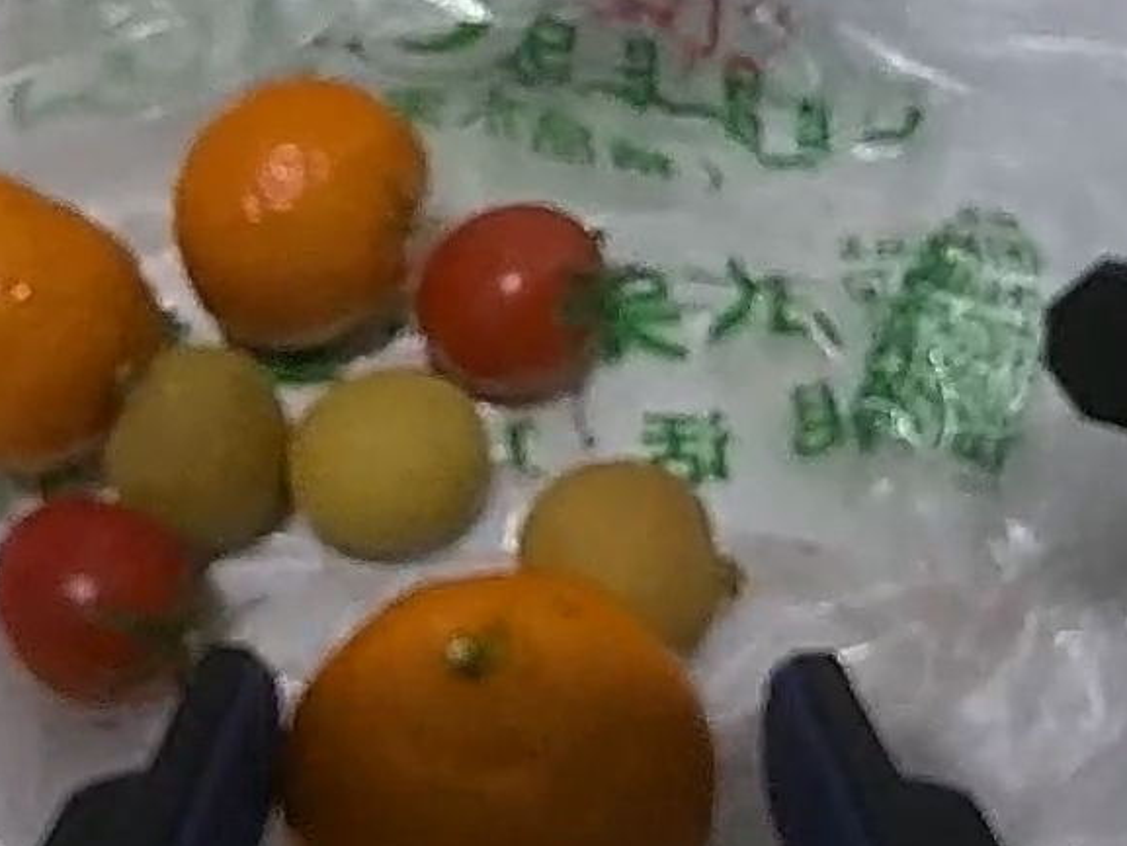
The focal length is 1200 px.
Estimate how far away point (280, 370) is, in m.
0.178
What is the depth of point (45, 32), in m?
0.172
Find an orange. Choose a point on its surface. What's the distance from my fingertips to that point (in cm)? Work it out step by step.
Where the fingertips would meet: at (510, 694), depth ~ 13.1 cm
Orange: at (504, 803), depth ~ 10.0 cm
Forward = object depth - fingertip depth = 10.0 - 13.1 = -3.1 cm
Right of the fingertips ~ 0.0 cm
Down from the fingertips ~ 0.2 cm
Straight-line distance = sqrt(forward**2 + right**2 + down**2) = sqrt((-3.1)**2 + 0.0**2 + 0.2**2) = 3.1 cm
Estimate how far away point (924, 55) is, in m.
0.212
